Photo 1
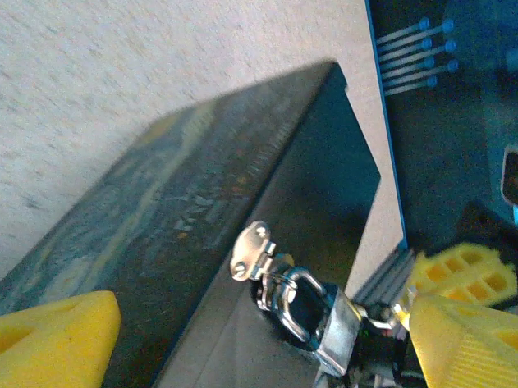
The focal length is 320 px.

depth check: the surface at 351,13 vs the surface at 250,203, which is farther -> the surface at 351,13
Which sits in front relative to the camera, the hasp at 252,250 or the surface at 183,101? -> the hasp at 252,250
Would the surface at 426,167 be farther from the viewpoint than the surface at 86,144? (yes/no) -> yes
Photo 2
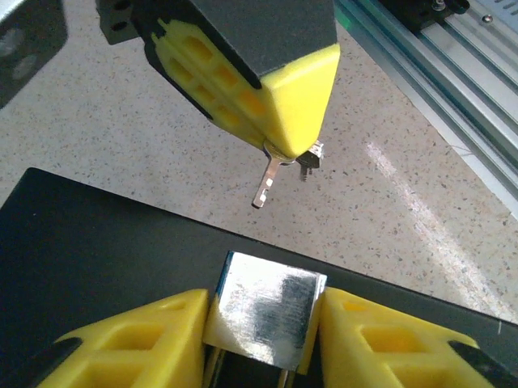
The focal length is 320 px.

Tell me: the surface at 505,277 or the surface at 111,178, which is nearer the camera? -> the surface at 505,277
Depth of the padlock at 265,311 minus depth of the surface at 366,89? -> roughly -0.242 m
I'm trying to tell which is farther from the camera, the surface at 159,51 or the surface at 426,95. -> the surface at 426,95
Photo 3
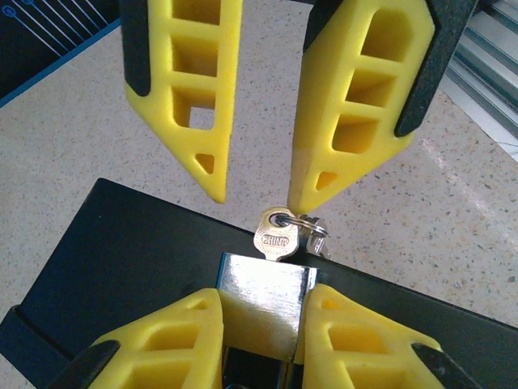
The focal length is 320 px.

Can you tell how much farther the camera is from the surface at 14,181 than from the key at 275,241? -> roughly 0.381 m
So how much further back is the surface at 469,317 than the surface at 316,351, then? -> roughly 0.025 m
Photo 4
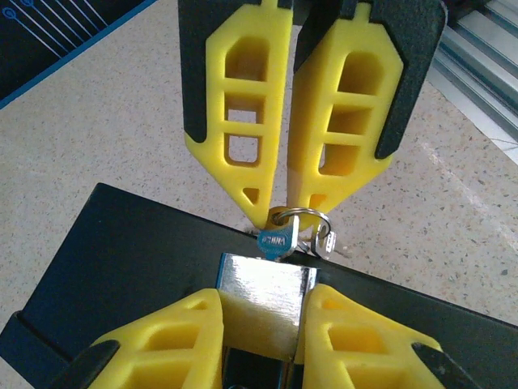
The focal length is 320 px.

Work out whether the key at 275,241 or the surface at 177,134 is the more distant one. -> the surface at 177,134
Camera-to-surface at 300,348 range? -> roughly 0.081 m
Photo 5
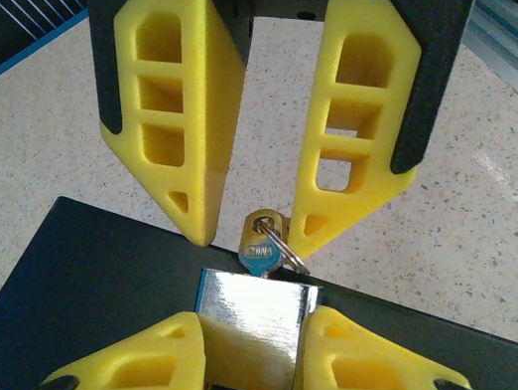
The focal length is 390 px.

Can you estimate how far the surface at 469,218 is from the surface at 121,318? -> roughly 0.240 m
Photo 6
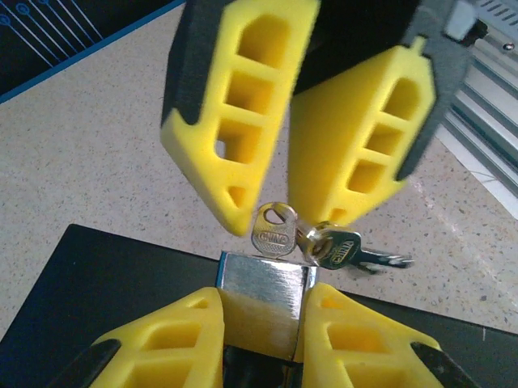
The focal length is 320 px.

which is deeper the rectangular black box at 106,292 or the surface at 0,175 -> the surface at 0,175
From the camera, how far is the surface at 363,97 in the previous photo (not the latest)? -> roughly 0.079 m
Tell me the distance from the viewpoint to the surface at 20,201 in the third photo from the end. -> roughly 0.460 m
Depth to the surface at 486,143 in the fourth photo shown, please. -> roughly 0.269 m
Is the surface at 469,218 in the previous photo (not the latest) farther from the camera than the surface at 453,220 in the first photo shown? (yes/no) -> no
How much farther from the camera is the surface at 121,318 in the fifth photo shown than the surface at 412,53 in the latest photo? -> 0.043 m
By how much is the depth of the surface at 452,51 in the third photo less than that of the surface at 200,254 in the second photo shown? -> 0.039 m
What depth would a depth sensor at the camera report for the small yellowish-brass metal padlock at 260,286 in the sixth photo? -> roughly 0.089 m
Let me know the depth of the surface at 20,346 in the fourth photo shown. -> roughly 0.131 m
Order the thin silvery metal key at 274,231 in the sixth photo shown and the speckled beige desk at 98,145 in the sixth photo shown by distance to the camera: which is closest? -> the thin silvery metal key
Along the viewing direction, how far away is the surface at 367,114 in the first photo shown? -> roughly 0.617 m
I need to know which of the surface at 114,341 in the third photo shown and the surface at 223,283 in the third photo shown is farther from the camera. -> the surface at 223,283 in the third photo shown
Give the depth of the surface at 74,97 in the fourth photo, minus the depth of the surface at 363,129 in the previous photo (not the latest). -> 0.424 m
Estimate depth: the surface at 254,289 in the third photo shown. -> roughly 0.088 m
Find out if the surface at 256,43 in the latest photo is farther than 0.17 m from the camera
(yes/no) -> no
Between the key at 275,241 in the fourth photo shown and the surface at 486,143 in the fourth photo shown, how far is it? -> roughly 0.265 m
